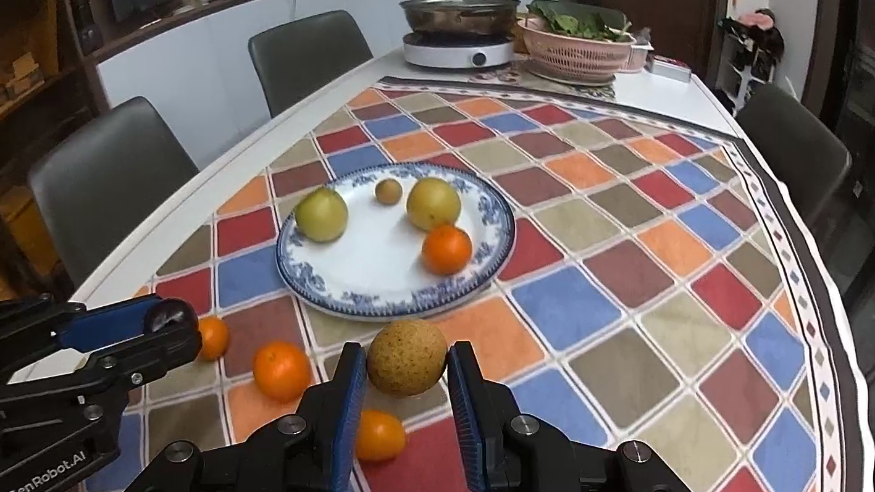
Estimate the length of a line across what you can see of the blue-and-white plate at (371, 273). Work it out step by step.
Physical span: about 21.3 cm
Edge pixels: (276, 254), (514, 228)
Span in pixels = sqrt((514 - 276)^2 + (254 - 228)^2) = 239 px
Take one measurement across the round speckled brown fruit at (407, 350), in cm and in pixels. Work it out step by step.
Physical span: about 2.5 cm
Edge pixels: (407, 320), (407, 395)
Span in pixels = 395 - 320 = 75 px
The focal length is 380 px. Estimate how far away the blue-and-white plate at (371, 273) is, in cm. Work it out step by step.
Distance from the camera = focal length * physical span / span in pixels = 380 * 21.3 / 239 = 33.9 cm
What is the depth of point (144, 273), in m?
0.352
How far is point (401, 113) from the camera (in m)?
0.574
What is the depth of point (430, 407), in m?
0.228
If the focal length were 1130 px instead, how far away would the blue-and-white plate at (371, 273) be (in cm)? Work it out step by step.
Distance from the camera = focal length * physical span / span in pixels = 1130 * 21.3 / 239 = 100.7 cm
